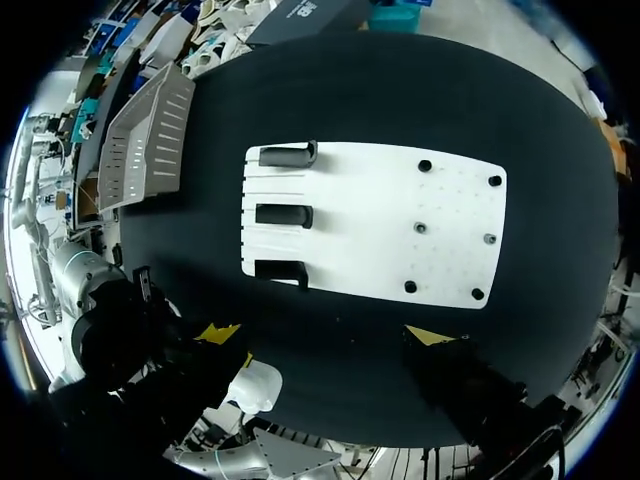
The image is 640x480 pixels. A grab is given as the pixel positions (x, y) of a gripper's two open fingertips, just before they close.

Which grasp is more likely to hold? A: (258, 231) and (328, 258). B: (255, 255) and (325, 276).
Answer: B

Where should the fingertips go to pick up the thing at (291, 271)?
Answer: [[287, 250], [287, 285]]

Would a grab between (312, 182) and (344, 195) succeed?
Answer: No

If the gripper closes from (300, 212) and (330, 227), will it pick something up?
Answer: Yes

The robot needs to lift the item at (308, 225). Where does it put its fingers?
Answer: [[302, 215], [332, 216]]

